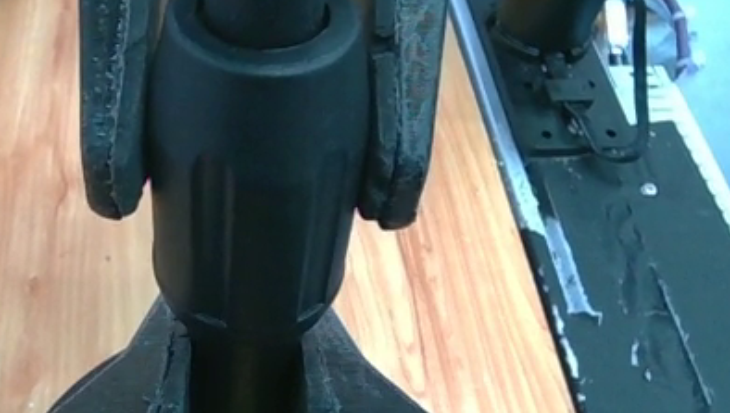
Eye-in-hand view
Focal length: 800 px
| larger camera distance the surface at (553, 37) or the surface at (391, 345) | The surface at (553, 37) |
| the surface at (591, 328) distance from viewpoint | 0.428m |
| the surface at (673, 395) depth value | 0.412m |
| distance from the surface at (375, 269) to the surface at (673, 395) | 0.156m |
| the surface at (471, 395) range from camera | 0.395m |
